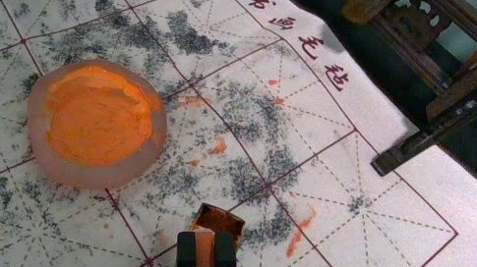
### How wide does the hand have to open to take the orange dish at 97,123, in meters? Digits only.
0.092

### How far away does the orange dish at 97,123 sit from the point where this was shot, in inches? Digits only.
10.5

